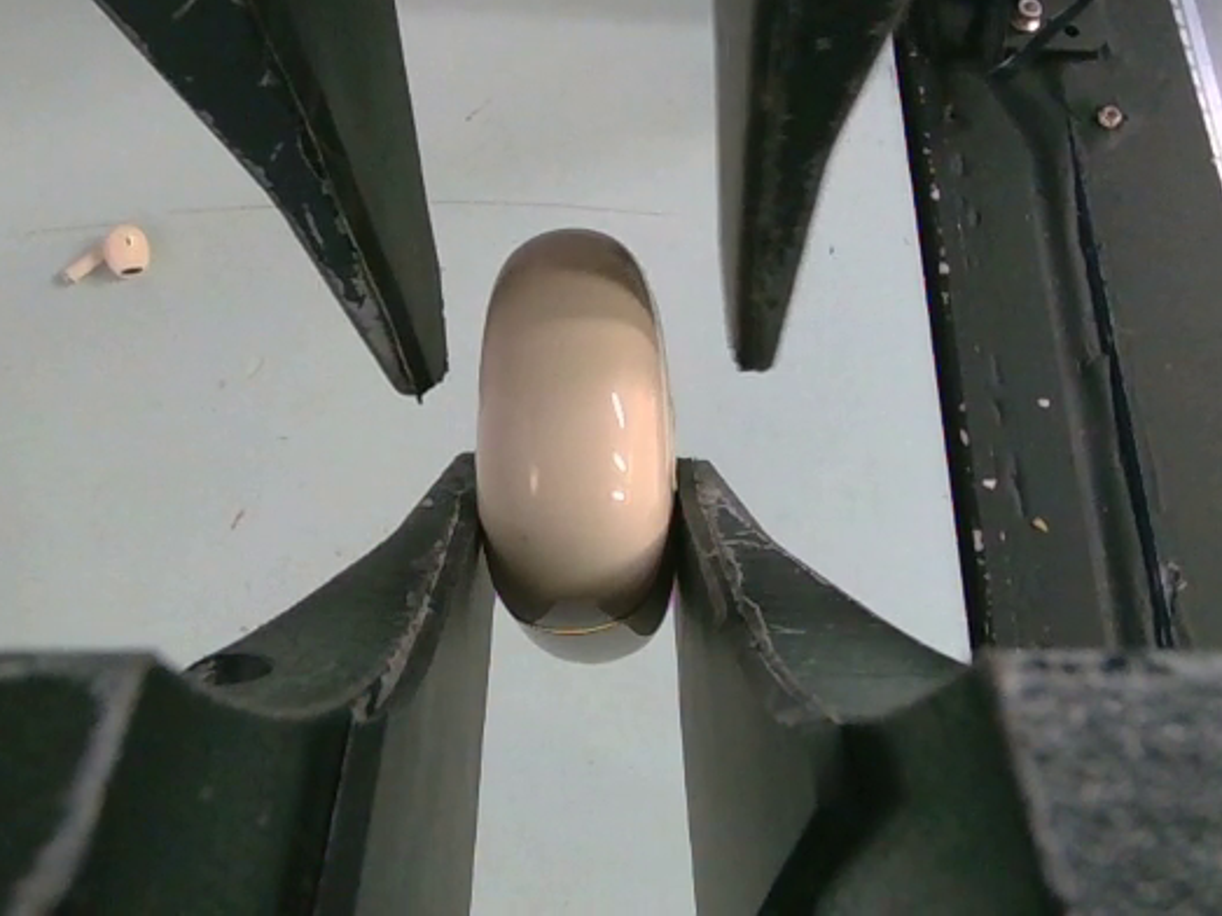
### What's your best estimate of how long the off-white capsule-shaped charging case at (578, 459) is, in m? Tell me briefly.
Approximately 0.054 m.

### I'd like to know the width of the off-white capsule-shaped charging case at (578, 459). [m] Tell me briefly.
Close to 0.023 m.

